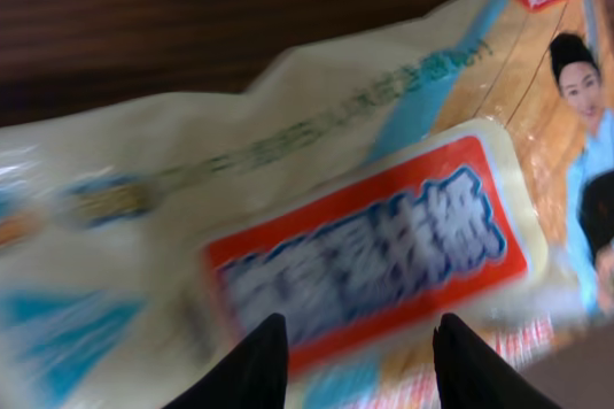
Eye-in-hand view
<question>Determine the axial distance between the fingertips and the snack packet at (368, 225). (Unit: m) Round it.</question>
<answer>0.02m</answer>
<question>In the image from the wrist camera, what shift lines the gripper up on the snack packet at (368, 225), in m? Round it.</question>
<answer>Right: 0.00m / up: 0.02m</answer>
